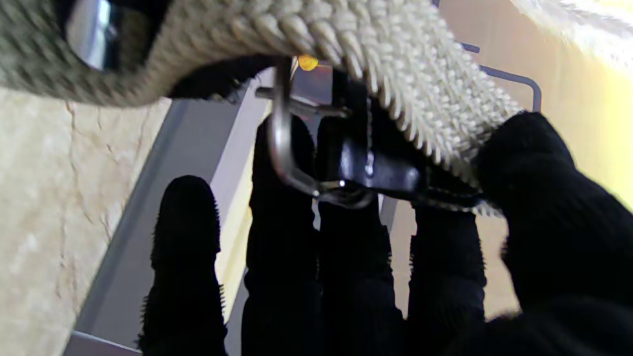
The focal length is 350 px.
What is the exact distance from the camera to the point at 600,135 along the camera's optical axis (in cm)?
40.2

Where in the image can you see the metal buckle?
(294,154)

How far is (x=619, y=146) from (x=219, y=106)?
49.5cm

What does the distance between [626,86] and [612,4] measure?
0.132 metres

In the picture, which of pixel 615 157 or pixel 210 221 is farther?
pixel 615 157

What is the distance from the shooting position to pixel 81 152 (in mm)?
324

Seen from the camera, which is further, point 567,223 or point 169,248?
point 169,248

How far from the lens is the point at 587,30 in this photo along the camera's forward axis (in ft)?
1.455

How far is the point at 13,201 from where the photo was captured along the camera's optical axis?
0.269m

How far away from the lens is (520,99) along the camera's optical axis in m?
0.423

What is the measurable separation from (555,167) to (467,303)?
54 millimetres

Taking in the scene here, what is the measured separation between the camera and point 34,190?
0.933ft

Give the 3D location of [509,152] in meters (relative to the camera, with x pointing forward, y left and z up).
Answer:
(0.076, -0.043, 0.006)

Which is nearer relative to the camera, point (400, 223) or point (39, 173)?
point (39, 173)

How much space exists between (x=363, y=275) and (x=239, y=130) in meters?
0.361

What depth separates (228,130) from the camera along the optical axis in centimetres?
44.5

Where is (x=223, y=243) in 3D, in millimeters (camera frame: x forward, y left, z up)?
(403, 102, -73)

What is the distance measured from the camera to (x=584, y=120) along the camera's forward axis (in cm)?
40.8
